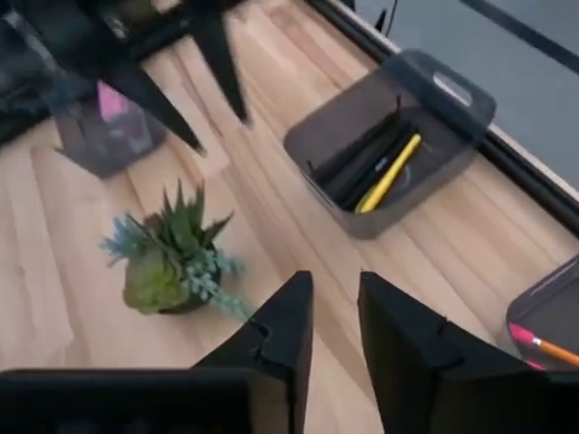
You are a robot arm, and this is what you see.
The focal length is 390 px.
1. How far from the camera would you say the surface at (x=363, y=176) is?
0.469 metres
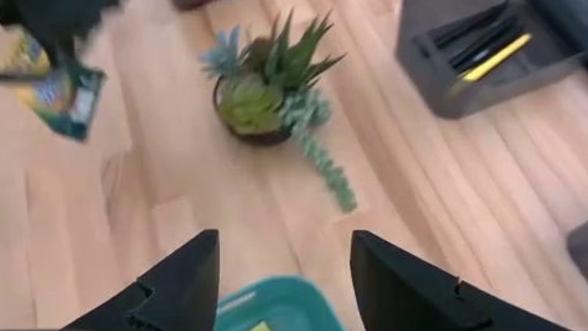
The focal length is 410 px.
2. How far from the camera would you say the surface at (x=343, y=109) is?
0.489 metres
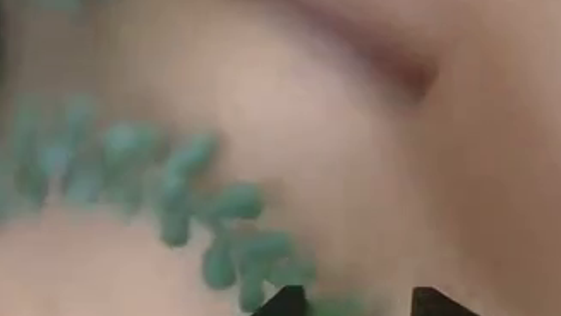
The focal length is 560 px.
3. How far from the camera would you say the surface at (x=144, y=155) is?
0.132 metres
